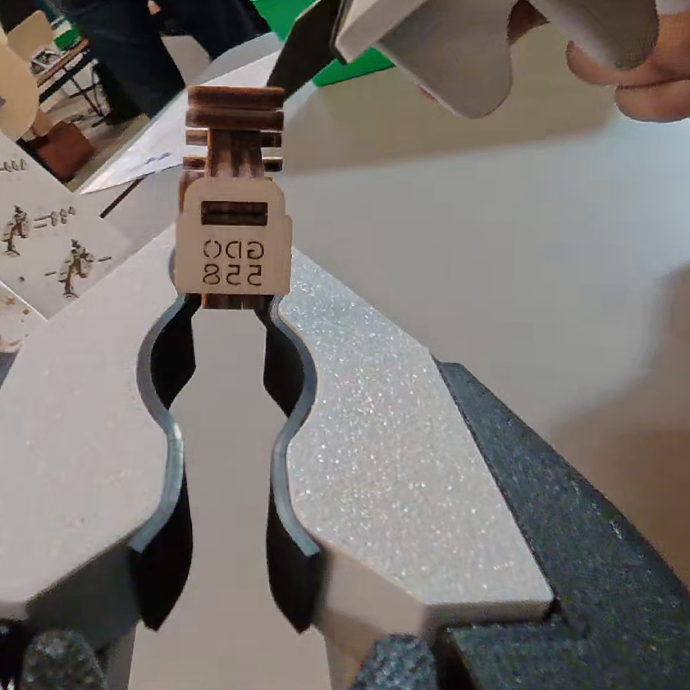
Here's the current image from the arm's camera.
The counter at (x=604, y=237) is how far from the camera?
10.7 in

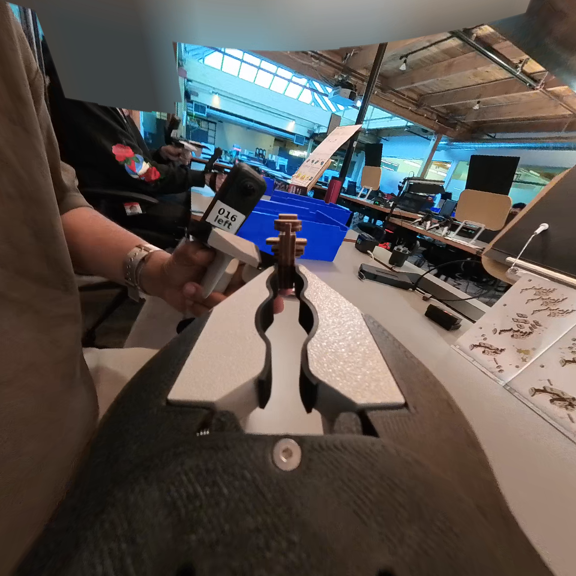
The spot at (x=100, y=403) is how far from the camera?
10.6 in

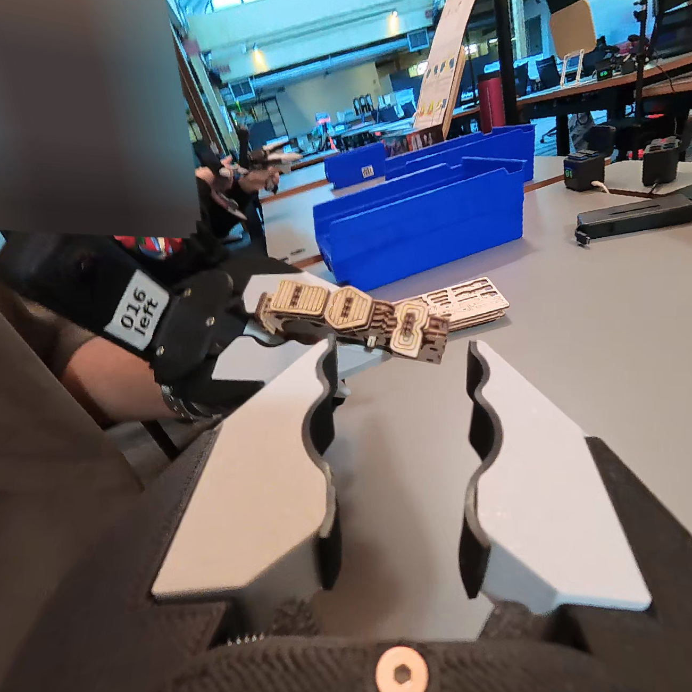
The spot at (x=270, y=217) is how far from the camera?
57.7 in

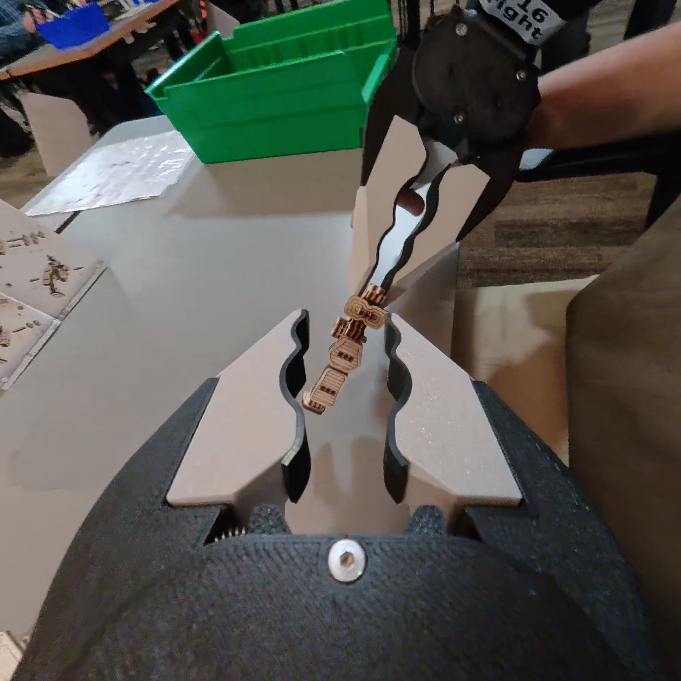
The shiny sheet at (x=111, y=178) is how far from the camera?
22.5 in

